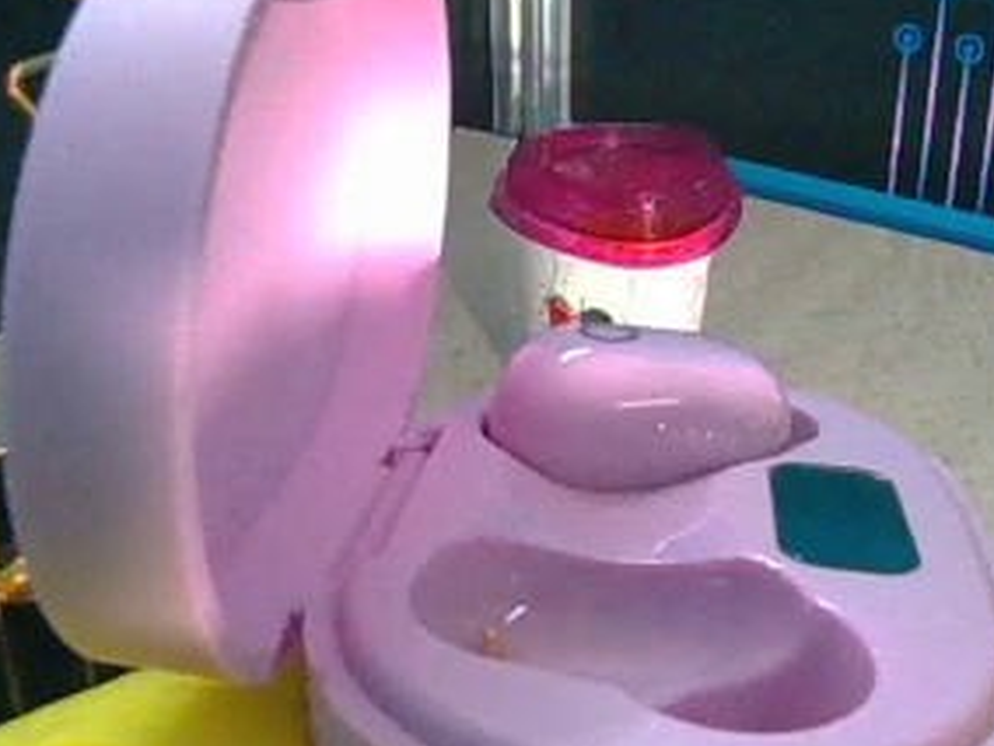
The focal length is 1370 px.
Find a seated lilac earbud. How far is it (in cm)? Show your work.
Position in the image: (607, 408)
Opposite edges: (497, 387), (797, 437)
Span in the image = sqrt((797 - 497)^2 + (437 - 387)^2) = 304 px
Actual span: about 2.1 cm
Distance from the camera = focal length * actual span / span in the image = 1370 * 2.1 / 304 = 9.5 cm
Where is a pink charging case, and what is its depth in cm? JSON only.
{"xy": [663, 639], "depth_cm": 7.4}
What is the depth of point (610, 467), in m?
0.09
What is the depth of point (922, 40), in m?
0.78
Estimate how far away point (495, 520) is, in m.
0.08
